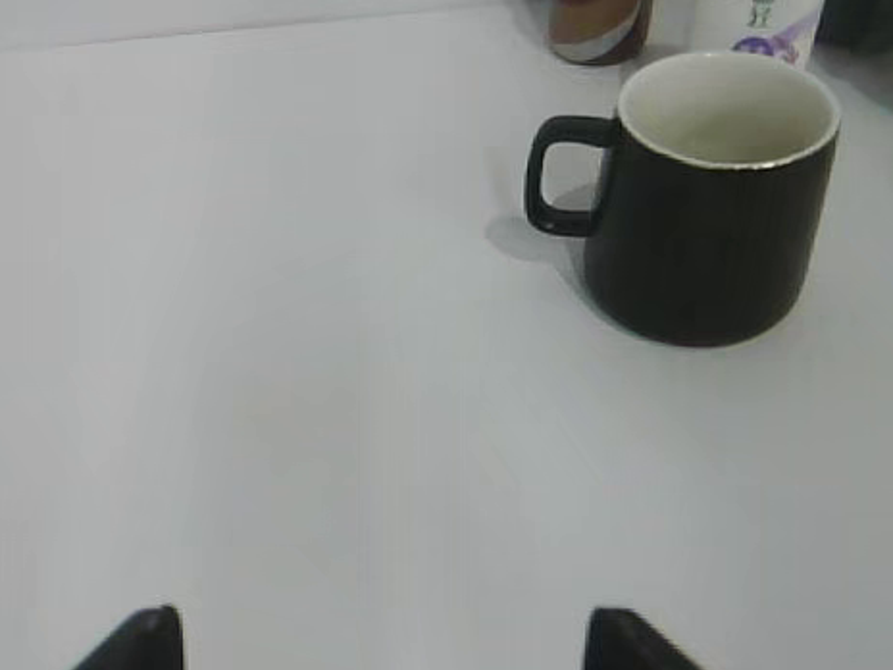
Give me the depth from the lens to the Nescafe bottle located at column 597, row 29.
Approx. 52.6 cm.

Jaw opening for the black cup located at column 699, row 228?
Approx. 11.2 cm.

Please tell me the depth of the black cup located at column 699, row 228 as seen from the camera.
Approx. 35.1 cm.

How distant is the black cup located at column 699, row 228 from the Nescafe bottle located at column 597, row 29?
Approx. 22.7 cm.

